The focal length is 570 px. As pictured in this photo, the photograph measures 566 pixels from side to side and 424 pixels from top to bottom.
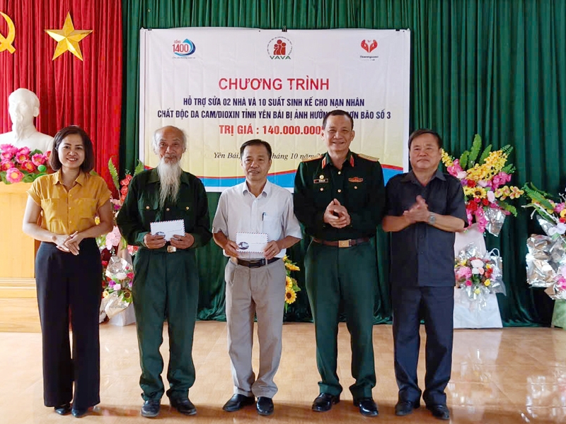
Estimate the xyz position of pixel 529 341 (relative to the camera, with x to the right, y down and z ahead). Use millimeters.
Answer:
(2034, 1071, 4686)

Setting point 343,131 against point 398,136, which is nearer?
point 343,131

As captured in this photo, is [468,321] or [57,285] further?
[468,321]

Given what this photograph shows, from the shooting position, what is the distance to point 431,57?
212 inches

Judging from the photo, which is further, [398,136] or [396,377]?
[398,136]

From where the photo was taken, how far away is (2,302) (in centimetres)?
480

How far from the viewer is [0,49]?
5.40 m

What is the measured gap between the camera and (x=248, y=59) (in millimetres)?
5379

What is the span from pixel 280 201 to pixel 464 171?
2892 mm

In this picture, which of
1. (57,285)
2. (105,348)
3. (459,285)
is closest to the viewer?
(57,285)

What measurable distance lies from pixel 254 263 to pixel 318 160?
66cm

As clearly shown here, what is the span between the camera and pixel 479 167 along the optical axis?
17.1 ft

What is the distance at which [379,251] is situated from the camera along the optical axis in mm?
5474

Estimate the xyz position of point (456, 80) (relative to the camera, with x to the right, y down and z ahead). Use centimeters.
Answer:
(165, -125, 538)

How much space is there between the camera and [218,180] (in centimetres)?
543

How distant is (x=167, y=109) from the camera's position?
5.41m

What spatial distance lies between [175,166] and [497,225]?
3402 mm

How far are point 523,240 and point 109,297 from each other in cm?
390

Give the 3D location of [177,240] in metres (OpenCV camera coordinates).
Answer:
(-0.51, 0.14, 2.77)

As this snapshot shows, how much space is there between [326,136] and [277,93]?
8.34 ft

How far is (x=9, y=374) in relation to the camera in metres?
3.55

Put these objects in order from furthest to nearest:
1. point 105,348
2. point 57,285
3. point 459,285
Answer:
point 459,285 → point 105,348 → point 57,285

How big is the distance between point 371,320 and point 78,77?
3962 millimetres
